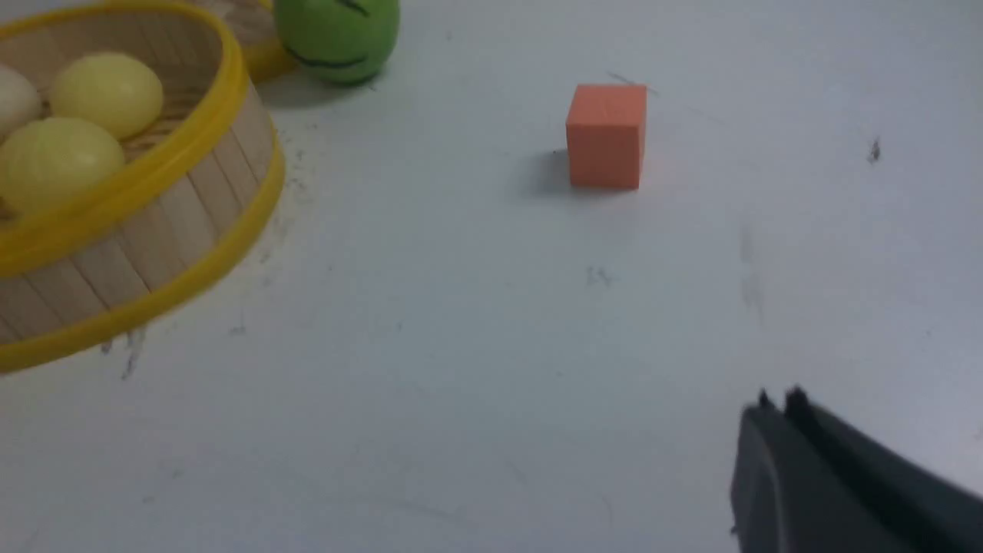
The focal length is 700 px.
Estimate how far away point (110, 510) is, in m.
0.24
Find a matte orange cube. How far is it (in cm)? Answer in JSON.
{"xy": [605, 120], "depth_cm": 32.2}
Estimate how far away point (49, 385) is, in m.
0.29
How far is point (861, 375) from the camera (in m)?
0.25
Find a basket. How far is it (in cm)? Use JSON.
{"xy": [110, 256], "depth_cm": 29.4}
